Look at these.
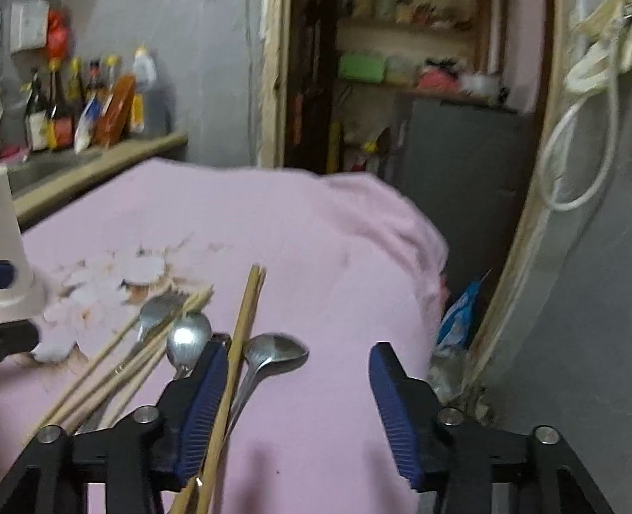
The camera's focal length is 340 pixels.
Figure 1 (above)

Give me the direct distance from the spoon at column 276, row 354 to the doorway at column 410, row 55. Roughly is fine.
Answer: roughly 203 centimeters
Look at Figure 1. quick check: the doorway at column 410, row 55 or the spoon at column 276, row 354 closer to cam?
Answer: the spoon
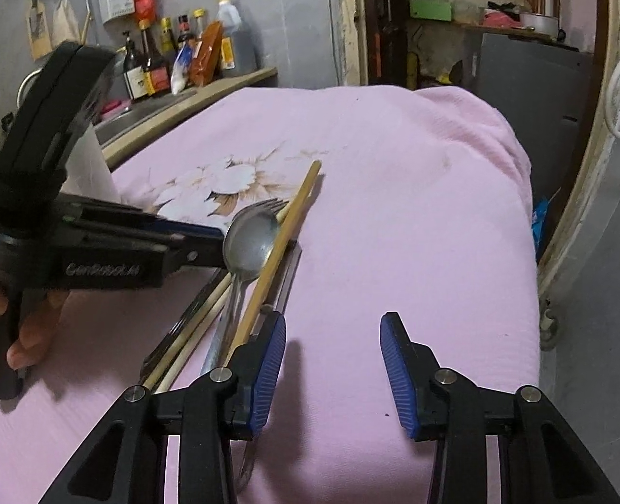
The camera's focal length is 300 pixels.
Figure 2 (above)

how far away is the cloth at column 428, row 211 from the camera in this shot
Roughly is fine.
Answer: roughly 19 centimeters
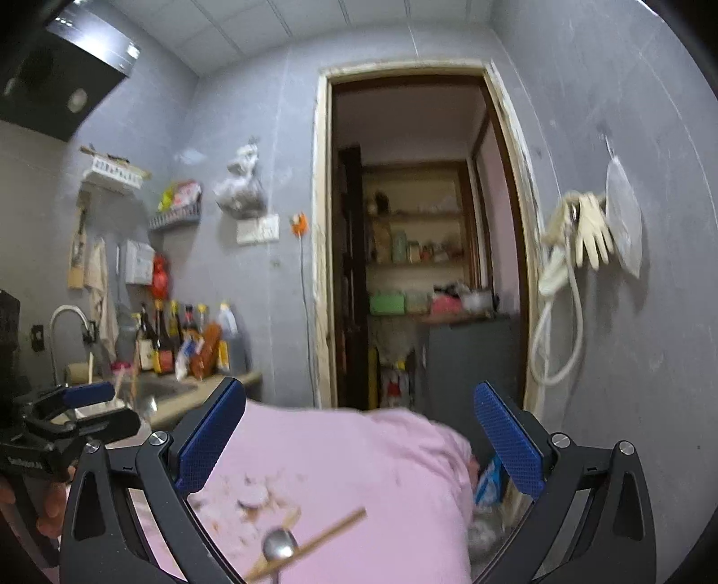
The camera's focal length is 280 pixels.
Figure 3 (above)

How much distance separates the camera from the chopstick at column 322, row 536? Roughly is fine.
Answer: roughly 21 centimeters
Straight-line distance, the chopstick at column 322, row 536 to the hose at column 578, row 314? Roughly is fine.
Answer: roughly 78 centimeters
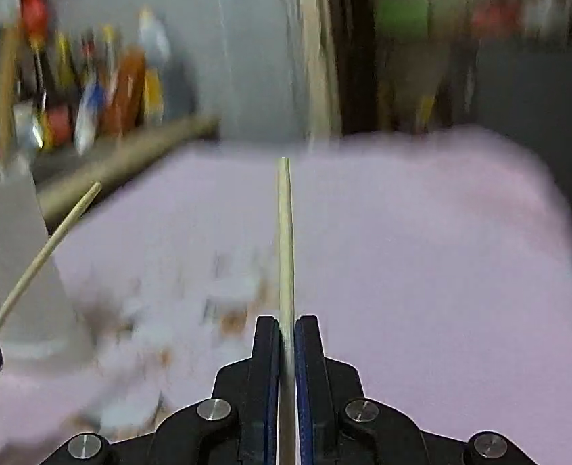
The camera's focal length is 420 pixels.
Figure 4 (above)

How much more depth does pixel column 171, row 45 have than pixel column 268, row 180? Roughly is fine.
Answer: roughly 37 centimeters
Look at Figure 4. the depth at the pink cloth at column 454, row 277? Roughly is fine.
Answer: roughly 27 centimeters
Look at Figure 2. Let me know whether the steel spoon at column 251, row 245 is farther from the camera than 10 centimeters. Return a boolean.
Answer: true
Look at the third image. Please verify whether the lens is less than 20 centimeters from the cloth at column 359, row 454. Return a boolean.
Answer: false
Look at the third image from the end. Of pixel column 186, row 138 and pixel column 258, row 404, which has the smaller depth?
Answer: pixel column 258, row 404
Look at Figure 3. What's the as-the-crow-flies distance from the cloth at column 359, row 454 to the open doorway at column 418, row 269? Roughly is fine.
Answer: roughly 187 centimeters
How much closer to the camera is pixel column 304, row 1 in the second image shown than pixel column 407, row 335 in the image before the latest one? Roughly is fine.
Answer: 157 centimeters
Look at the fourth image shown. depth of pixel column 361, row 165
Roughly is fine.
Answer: roughly 46 centimeters
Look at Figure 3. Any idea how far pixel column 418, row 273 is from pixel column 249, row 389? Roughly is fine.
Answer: roughly 159 centimeters
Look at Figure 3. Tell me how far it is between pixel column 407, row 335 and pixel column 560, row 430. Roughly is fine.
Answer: roughly 149 centimeters
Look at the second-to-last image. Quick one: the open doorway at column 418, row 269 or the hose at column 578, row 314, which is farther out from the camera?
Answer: the open doorway
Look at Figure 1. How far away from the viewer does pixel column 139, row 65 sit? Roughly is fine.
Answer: roughly 70 centimeters
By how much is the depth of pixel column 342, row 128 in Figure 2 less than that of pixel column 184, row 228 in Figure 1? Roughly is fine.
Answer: 6 centimeters
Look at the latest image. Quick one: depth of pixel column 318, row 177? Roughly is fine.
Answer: roughly 46 centimeters
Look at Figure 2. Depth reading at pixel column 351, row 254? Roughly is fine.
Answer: roughly 18 centimeters
